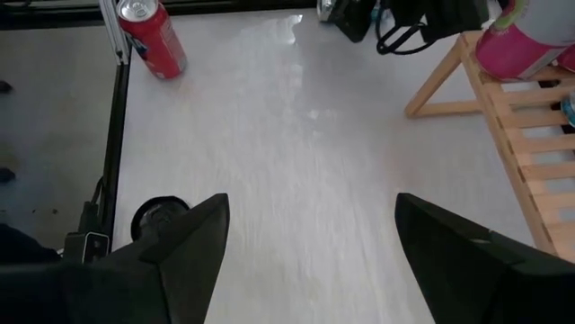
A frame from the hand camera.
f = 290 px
In 3D, how far are the fingertips from the can @ (142, 13)? [cm] Format: JSON Answer: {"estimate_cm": 40.3}
